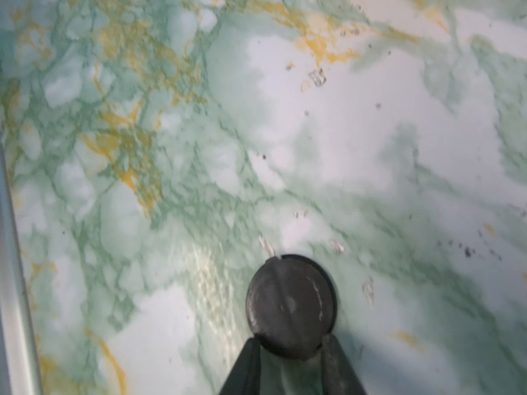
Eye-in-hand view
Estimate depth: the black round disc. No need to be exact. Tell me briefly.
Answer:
The black round disc sits about 97 mm away.
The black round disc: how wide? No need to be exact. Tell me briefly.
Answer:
Just about 33 mm.
